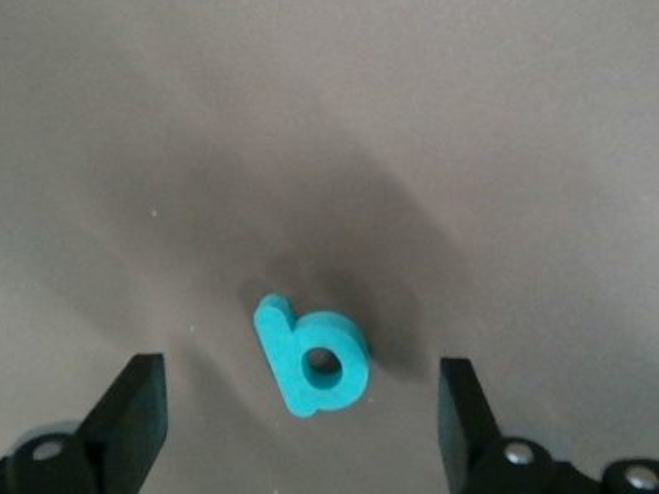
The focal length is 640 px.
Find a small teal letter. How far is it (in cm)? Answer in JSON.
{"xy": [308, 389], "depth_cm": 16.4}
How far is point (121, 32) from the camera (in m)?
0.161
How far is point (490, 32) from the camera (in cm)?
15.1
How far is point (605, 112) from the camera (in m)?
0.152
